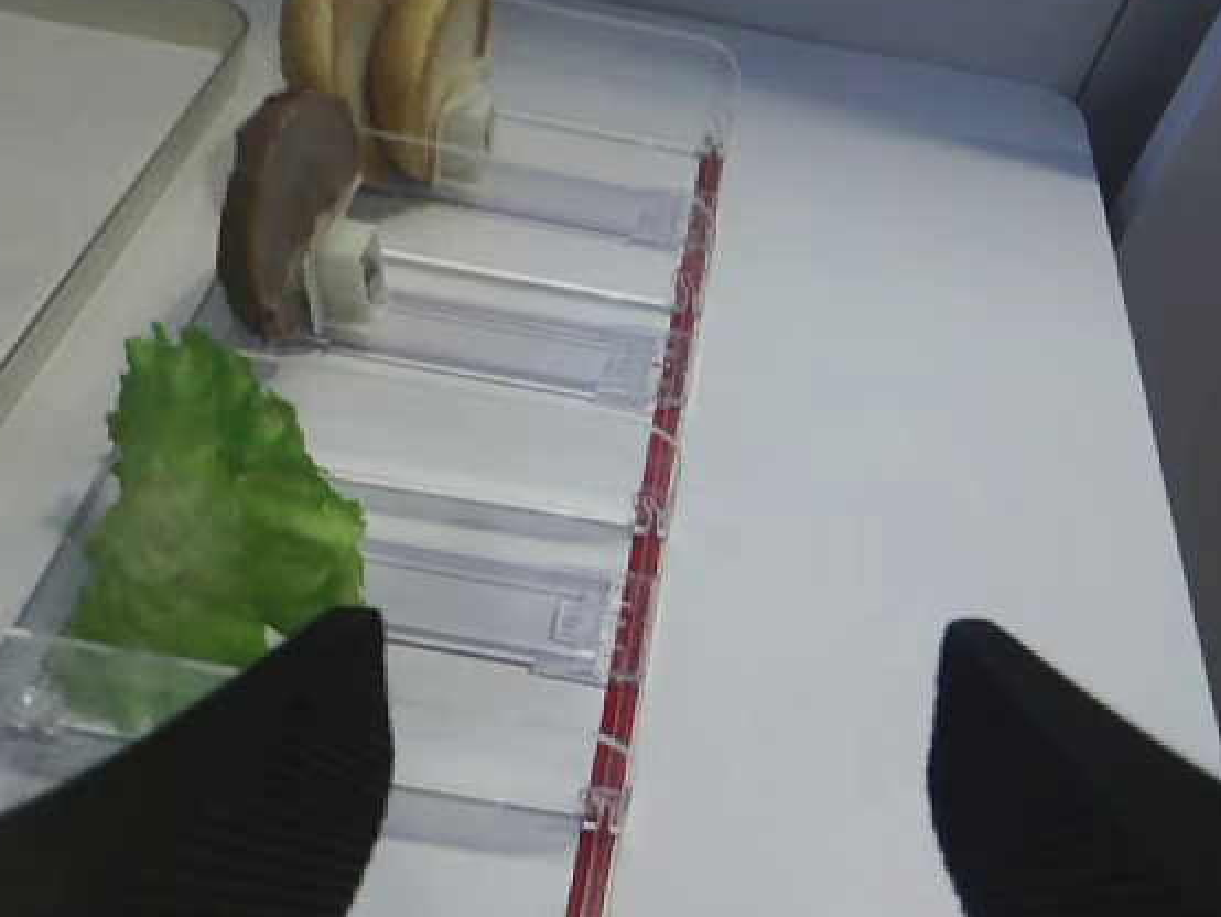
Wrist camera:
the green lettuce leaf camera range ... 11.6 inches
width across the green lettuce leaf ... 2.9 inches
